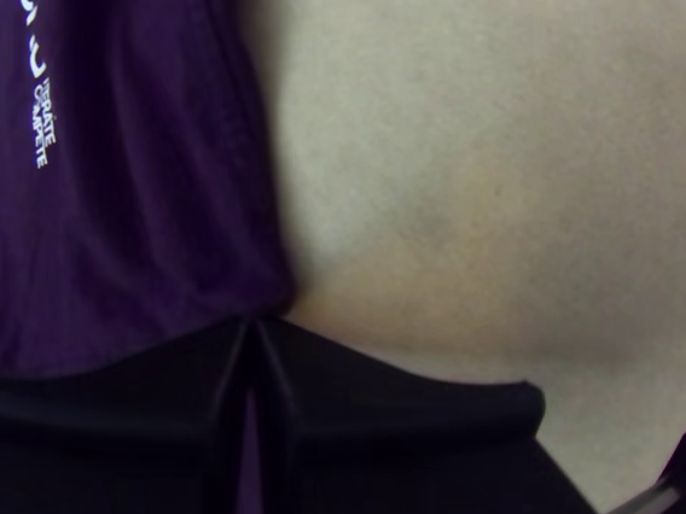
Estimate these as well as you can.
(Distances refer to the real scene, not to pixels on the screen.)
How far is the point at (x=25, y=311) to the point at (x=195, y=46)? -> Around 15.2 centimetres.
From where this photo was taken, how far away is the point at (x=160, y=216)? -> Around 11.4 centimetres.
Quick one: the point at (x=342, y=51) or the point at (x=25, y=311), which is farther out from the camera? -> The point at (x=25, y=311).
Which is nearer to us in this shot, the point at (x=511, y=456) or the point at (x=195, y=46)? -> The point at (x=511, y=456).
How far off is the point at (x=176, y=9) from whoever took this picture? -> Around 10.2 centimetres.
